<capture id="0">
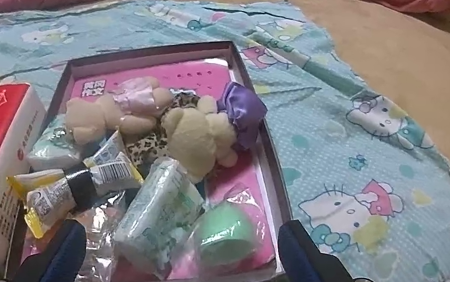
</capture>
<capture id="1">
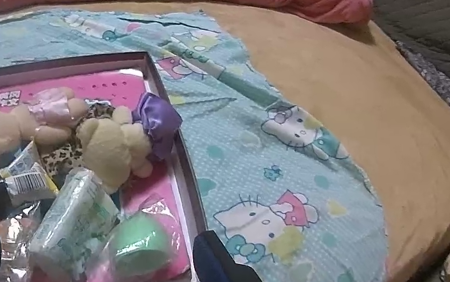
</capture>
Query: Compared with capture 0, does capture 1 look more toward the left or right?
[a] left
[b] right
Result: b
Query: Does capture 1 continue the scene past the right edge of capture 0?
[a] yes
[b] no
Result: a
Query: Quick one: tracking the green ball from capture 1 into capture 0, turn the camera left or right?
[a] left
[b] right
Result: b
